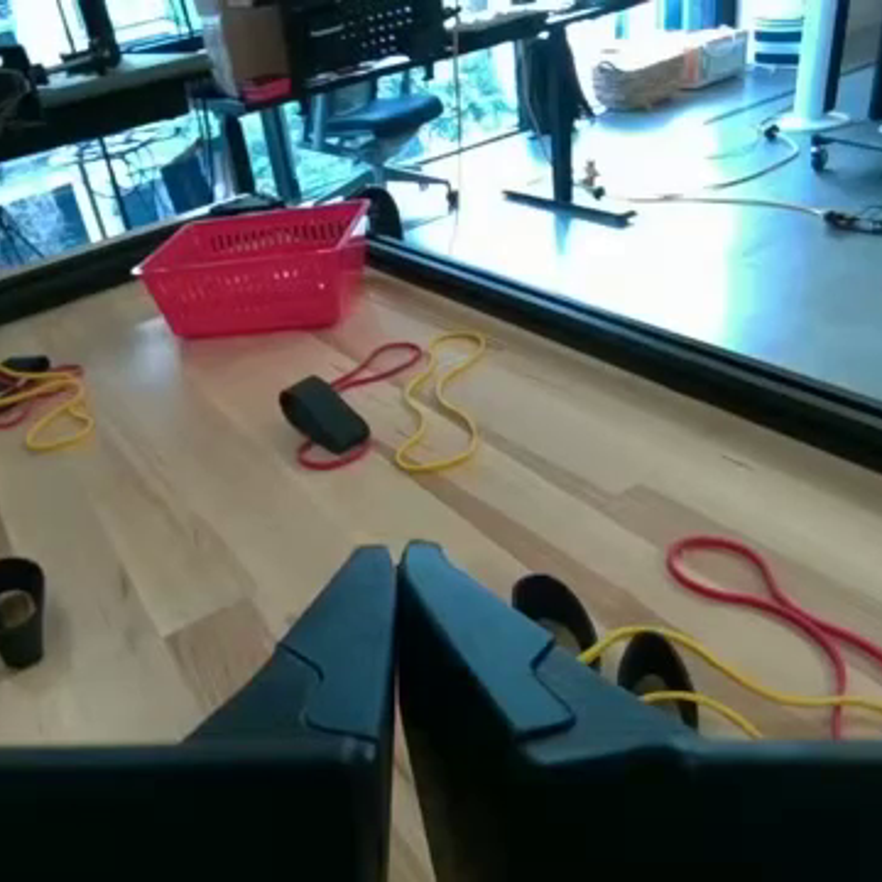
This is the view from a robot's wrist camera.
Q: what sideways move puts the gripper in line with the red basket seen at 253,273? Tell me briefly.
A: 60 millimeters left, approximately.
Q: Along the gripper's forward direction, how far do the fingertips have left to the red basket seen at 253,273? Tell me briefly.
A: The red basket seen at 253,273 is 441 millimeters ahead.
